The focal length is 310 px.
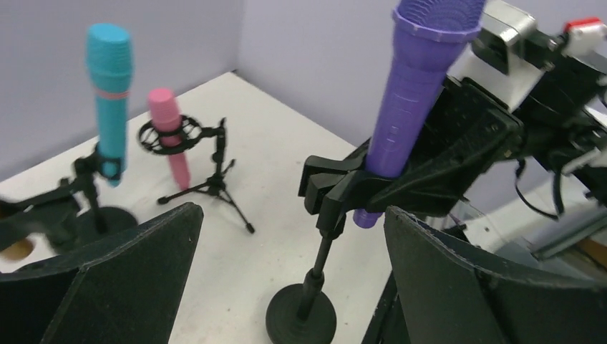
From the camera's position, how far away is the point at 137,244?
3.71 inches

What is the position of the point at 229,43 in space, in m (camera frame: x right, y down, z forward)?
(-0.219, -0.400, 0.932)

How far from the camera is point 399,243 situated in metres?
0.13

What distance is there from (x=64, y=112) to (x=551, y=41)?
29.64 inches

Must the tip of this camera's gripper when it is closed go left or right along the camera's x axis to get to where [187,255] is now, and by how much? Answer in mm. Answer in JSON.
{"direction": "left", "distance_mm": 45}

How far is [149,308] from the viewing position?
10.2cm

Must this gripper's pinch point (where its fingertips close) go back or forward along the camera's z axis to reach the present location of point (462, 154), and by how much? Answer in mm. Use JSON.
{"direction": "forward", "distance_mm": 87}

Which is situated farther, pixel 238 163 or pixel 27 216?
pixel 238 163

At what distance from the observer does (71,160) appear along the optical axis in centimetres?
63.2

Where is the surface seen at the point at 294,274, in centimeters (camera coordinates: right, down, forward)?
(-1.4, 19.0, 60.1)

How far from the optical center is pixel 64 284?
66 mm

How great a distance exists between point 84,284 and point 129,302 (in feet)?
0.07

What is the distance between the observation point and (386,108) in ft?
0.73

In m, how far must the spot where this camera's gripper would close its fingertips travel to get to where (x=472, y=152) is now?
0.16

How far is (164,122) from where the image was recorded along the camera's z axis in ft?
1.57

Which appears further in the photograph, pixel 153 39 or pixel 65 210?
pixel 153 39

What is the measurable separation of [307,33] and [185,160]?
51.1 centimetres

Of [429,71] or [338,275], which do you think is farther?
[338,275]

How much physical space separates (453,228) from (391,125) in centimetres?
47.9

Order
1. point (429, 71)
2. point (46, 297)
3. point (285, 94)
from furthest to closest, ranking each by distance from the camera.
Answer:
1. point (285, 94)
2. point (429, 71)
3. point (46, 297)

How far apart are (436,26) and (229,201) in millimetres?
537

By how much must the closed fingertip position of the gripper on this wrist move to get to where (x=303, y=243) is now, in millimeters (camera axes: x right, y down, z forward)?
(10, 124, 502)

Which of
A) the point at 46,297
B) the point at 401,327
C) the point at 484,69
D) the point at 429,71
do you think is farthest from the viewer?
the point at 401,327

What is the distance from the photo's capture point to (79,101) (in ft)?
2.03

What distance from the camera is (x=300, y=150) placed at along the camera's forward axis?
0.84 m

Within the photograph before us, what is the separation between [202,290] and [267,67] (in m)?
0.70

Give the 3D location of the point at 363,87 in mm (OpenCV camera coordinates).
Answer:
(169, -244, 851)
